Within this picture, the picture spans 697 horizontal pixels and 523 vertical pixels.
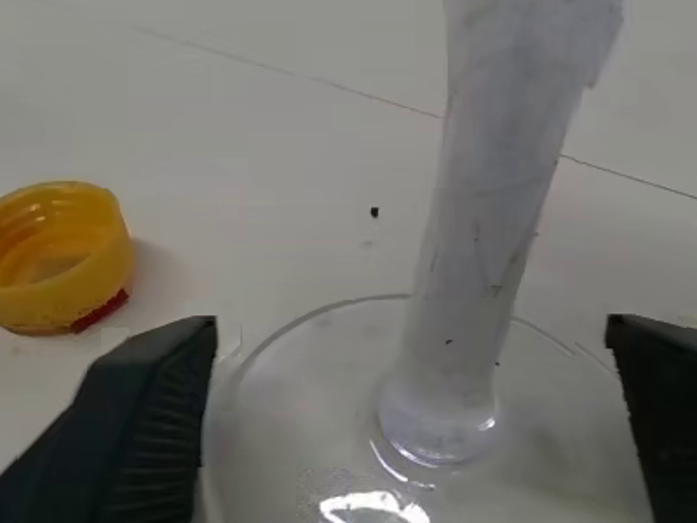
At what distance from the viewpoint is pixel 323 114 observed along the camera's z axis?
0.190 metres

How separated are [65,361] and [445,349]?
69mm

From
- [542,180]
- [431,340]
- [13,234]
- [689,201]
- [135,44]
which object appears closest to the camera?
[542,180]

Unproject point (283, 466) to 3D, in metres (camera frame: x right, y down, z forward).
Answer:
(-0.009, 0.030, 0.098)

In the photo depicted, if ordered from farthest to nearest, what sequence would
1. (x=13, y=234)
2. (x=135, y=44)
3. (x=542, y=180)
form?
(x=135, y=44) → (x=13, y=234) → (x=542, y=180)

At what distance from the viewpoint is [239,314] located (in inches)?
4.95

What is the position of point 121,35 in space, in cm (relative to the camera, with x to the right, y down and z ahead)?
(-7.4, -7.4, 22.4)

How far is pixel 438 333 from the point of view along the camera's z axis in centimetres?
8.8

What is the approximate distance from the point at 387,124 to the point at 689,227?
8.0 cm

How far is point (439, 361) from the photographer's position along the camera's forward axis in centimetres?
9.2

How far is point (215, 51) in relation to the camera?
0.219 m

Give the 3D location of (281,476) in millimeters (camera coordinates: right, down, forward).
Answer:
(-9, 31, 97)

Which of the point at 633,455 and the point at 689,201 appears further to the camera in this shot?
the point at 689,201

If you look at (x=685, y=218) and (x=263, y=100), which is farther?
(x=263, y=100)

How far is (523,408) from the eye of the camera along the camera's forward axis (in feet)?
0.343

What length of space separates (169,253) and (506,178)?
9.0 centimetres

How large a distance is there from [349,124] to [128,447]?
13.4 cm

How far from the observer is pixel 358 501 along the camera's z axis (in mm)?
94

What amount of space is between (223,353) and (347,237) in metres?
0.040

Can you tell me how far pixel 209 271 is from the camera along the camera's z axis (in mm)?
135

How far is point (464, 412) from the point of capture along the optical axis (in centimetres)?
9.8
